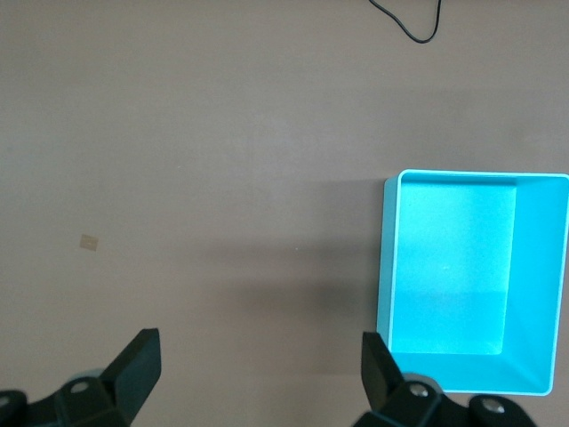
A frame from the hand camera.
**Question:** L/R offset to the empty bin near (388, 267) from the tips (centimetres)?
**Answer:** 16.7 centimetres to the right.

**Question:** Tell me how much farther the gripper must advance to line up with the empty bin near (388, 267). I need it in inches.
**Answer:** 13.7 inches.

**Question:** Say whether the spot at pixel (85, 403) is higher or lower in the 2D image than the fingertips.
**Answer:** Lower.

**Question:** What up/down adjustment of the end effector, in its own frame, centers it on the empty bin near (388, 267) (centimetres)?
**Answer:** 6.0 centimetres down.

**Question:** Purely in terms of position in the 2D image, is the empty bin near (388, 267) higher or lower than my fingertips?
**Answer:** Higher.

